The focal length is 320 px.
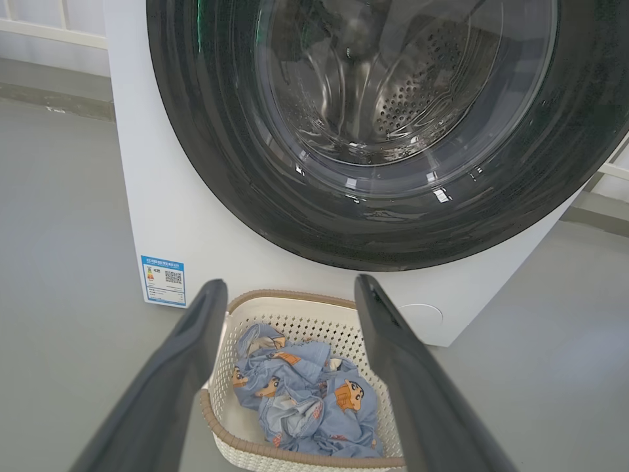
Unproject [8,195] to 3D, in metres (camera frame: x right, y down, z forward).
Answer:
(-0.682, -0.091, 0.666)

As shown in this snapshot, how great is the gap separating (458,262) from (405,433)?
1.489 ft

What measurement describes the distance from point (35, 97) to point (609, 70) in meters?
1.34

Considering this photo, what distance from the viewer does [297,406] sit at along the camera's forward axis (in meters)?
0.41

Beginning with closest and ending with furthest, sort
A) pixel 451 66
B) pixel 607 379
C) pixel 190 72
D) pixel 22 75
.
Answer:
1. pixel 190 72
2. pixel 451 66
3. pixel 607 379
4. pixel 22 75

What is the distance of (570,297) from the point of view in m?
0.88

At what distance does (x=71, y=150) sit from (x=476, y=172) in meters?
1.01

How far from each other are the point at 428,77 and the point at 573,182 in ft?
0.64

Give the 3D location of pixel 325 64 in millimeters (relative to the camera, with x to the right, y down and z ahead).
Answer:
(12, -193, 360)

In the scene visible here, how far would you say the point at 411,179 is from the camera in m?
0.41

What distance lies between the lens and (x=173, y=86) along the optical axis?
308mm

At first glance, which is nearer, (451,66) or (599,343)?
(451,66)

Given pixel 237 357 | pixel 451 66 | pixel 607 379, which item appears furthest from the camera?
pixel 607 379

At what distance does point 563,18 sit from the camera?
0.28m

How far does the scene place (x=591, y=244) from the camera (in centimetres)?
118.3

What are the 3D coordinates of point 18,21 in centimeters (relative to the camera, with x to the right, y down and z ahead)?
(-91.2, -66.3, 88.7)

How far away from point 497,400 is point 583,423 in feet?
0.55

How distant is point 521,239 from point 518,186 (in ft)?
0.40

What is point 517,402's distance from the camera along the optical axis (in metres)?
0.58

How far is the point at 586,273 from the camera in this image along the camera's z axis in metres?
1.00

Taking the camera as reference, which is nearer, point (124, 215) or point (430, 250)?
point (430, 250)

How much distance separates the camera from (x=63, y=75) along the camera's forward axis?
3.262 ft
